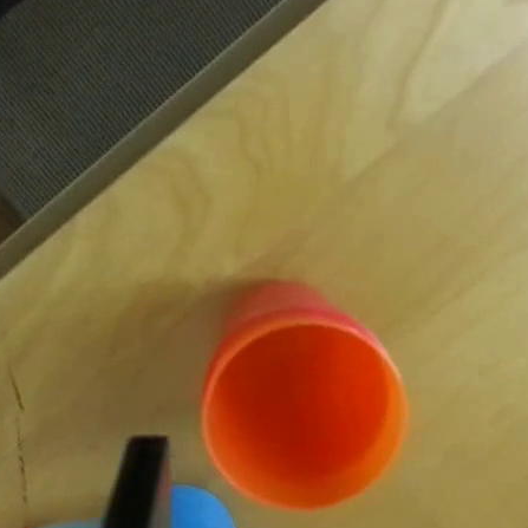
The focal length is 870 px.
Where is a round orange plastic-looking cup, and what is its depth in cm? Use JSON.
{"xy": [304, 395], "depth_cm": 40.3}
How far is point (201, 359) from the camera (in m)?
0.420
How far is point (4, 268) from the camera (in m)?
0.411
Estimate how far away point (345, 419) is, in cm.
37.0
